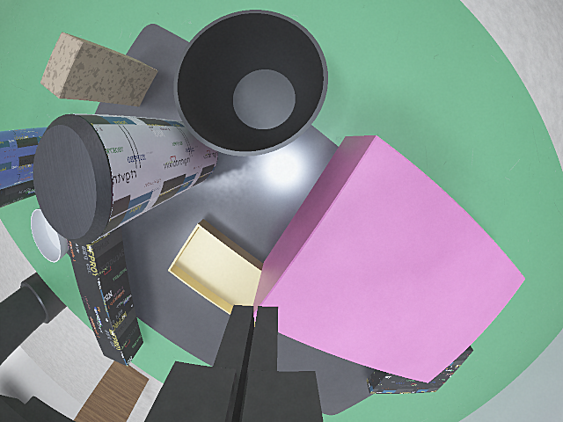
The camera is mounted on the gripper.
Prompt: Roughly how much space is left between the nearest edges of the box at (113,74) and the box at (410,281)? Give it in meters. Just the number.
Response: 0.17

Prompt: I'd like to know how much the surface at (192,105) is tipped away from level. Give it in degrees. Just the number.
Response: 87

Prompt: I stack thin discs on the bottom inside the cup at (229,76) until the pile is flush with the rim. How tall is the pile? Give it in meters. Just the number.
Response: 0.07

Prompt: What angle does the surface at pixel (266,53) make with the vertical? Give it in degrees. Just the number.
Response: 19

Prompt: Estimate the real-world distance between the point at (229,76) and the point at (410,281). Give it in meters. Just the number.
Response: 0.19

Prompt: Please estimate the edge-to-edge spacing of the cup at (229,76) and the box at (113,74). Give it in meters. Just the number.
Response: 0.06

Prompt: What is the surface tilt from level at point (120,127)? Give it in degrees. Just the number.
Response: 90

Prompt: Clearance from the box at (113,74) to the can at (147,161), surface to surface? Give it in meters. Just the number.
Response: 0.04

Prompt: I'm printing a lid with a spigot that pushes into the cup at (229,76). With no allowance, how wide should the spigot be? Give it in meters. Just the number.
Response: 0.08

